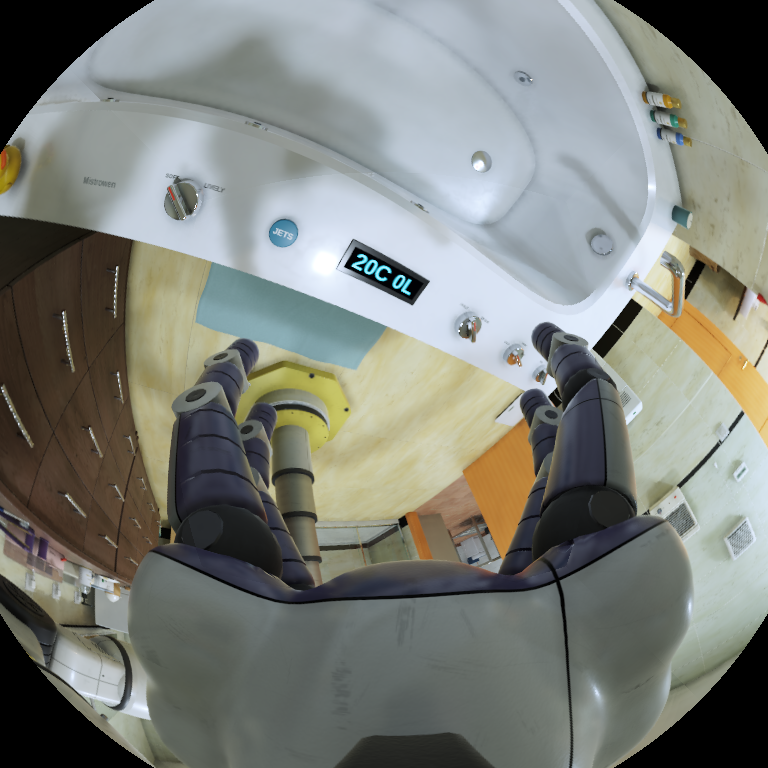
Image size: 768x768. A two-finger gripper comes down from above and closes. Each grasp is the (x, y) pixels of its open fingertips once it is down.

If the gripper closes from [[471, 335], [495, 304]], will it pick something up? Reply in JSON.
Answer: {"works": false, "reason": "finger_hits_object"}

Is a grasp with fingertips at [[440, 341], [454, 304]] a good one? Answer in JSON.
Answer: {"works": false, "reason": "misses"}

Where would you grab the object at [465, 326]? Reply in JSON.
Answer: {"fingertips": [[453, 337], [481, 311]]}

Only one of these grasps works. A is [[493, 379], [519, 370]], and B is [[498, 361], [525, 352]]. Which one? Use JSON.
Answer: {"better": "B", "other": "misses"}

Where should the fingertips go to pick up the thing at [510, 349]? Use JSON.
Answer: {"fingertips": [[502, 364], [524, 343]]}

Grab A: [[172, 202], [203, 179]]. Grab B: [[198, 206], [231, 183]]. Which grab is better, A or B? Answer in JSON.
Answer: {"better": "A", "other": "finger_hits_object"}

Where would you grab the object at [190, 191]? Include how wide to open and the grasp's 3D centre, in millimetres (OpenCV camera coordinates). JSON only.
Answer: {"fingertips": [[181, 169], [192, 229]], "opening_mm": 75, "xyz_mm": [-214, -200, 187]}

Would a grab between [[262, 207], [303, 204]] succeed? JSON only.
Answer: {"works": false, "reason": "misses"}

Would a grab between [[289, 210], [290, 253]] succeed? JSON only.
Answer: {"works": true}

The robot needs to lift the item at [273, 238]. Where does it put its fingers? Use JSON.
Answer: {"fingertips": [[261, 226], [307, 239]]}

